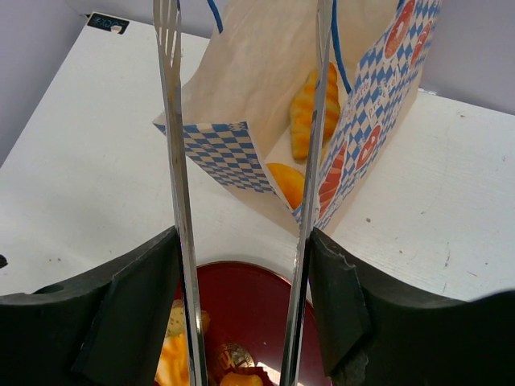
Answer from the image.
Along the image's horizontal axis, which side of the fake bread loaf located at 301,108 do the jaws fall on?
left

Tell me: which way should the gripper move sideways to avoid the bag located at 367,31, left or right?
left

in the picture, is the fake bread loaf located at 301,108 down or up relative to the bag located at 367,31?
down

